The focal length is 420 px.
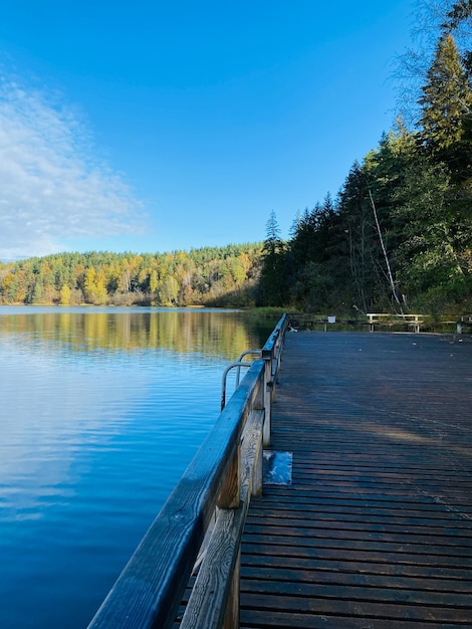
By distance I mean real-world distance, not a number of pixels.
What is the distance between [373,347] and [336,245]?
24494mm

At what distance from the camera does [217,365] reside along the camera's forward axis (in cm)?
1769

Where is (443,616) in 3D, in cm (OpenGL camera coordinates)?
(98, -142, -196)

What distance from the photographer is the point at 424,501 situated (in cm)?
311

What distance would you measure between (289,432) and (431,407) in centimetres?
254

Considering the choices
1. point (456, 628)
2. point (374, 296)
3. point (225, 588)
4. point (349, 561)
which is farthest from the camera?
point (374, 296)

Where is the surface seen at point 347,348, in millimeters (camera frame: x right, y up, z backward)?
(3614, -1086, -13406)

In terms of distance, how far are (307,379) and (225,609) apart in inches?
279

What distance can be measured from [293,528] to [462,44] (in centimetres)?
1437

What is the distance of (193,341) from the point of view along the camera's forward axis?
26.8 metres

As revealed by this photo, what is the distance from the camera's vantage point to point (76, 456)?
7887mm

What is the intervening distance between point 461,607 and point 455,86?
1264 cm

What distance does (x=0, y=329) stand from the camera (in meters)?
33.4

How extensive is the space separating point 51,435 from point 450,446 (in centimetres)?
791

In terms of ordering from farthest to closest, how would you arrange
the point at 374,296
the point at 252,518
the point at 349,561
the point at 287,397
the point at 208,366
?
the point at 374,296 > the point at 208,366 > the point at 287,397 > the point at 252,518 > the point at 349,561

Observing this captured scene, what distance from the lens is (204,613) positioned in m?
1.07

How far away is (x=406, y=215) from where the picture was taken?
20.2m

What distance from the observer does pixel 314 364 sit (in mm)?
10125

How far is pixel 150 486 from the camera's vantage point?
21.8 ft

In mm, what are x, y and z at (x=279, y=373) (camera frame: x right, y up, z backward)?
(910, -1224, -8656)

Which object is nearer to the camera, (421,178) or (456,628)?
(456,628)

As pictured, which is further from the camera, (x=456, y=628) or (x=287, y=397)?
(x=287, y=397)
